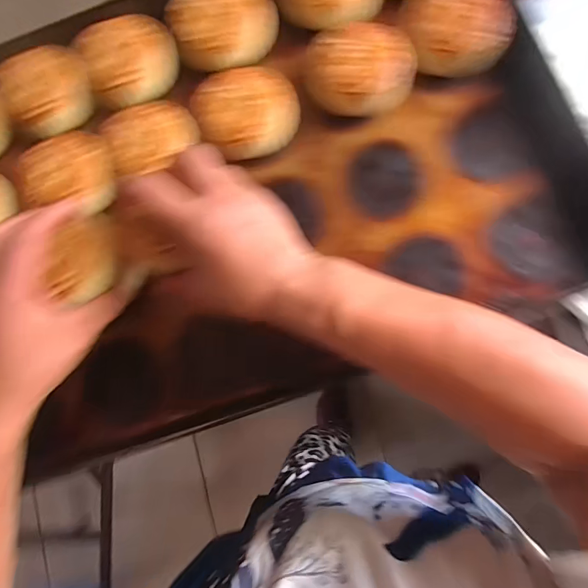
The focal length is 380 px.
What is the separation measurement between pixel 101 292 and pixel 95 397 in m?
0.120

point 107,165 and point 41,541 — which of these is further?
point 41,541

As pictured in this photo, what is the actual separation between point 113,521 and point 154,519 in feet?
0.406

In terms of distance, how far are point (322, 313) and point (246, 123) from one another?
0.202 meters

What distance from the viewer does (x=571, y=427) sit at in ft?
0.613

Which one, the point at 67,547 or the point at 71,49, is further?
the point at 67,547

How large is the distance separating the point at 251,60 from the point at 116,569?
1.474 meters

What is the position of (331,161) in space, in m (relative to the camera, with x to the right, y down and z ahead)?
(0.035, -0.121, 0.353)

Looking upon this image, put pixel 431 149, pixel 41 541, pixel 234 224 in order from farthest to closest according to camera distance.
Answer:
pixel 41 541
pixel 431 149
pixel 234 224

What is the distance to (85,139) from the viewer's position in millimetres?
361

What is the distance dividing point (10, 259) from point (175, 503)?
4.174 feet

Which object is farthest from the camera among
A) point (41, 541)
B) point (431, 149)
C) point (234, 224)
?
point (41, 541)

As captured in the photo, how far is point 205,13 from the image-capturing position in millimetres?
353

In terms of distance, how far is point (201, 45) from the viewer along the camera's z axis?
357mm

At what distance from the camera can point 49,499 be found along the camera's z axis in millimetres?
1275

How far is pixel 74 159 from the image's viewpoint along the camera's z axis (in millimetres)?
353

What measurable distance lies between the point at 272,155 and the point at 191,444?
3.980 ft

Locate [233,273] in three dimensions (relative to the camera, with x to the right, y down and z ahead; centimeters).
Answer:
(-3.9, -1.3, 24.5)

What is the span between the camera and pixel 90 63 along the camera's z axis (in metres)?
0.359

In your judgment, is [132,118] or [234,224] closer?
[234,224]

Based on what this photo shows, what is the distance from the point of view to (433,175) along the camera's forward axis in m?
0.342

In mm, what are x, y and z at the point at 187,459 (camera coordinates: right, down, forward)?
(-365, 573, 1311)

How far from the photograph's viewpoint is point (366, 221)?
1.137ft
